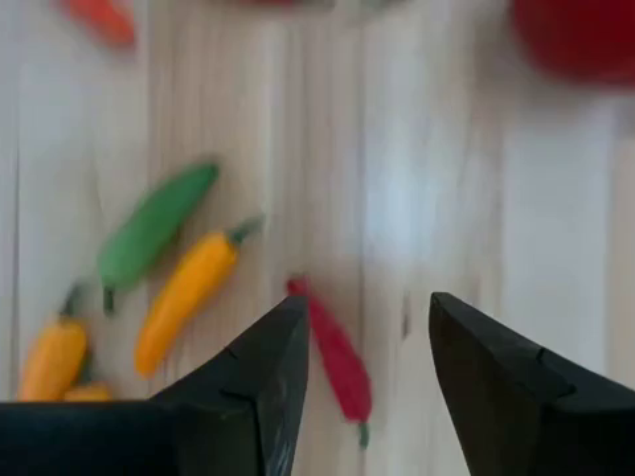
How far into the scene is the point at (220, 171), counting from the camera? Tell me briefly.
Estimated at 157 mm.
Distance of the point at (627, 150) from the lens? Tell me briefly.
Its depth is about 166 mm.
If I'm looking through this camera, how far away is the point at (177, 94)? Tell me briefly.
That's 156 mm.
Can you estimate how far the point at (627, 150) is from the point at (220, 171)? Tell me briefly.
159 mm or so.
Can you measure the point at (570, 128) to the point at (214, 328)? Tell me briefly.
roughly 156 mm
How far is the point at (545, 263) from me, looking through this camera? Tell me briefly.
Roughly 164 mm.
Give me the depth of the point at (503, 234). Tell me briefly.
I'd say 163 mm.
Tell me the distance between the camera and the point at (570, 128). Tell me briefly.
Roughly 165 mm.
